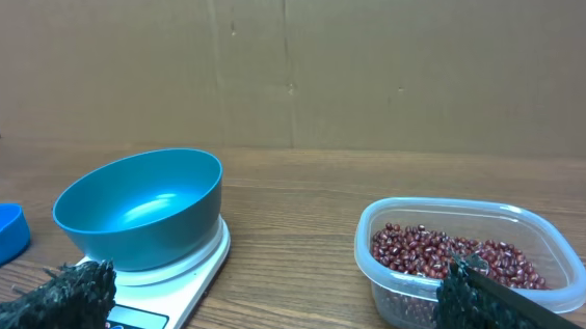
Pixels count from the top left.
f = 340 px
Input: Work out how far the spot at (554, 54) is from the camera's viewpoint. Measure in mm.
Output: Somewhere near 497 millimetres.
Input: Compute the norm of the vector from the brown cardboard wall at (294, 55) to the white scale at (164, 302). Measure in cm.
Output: approx 44.3 centimetres
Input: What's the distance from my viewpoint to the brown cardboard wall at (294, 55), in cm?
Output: Somewhere near 59.0 centimetres.
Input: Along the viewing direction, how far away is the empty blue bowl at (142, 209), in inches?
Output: Roughly 16.1 inches.
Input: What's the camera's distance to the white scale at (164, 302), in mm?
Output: Roughly 306 millimetres.
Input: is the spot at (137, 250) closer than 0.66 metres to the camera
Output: Yes.
